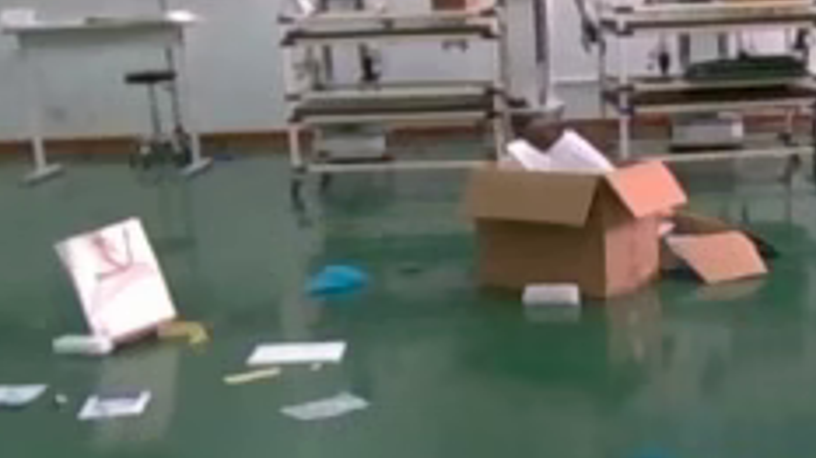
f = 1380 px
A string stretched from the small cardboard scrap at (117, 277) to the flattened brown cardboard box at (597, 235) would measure 54.5 in.
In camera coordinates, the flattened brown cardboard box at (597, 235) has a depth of 163.5 in.
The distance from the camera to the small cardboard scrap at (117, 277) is 150.8 in.
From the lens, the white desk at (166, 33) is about 257.4 in away.
